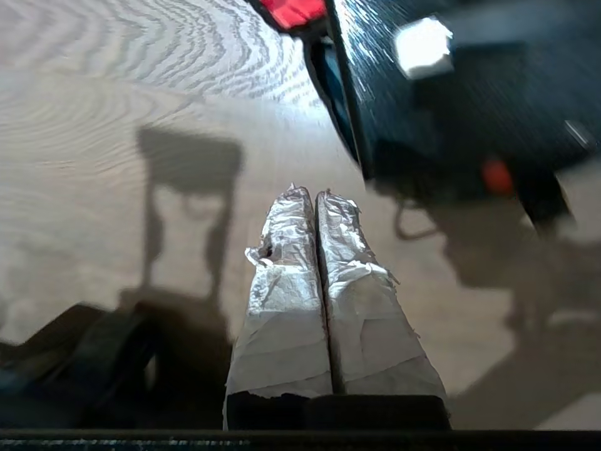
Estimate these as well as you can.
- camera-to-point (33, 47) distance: 47.3 cm
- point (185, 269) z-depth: 54.1 cm
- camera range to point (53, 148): 52.2 cm
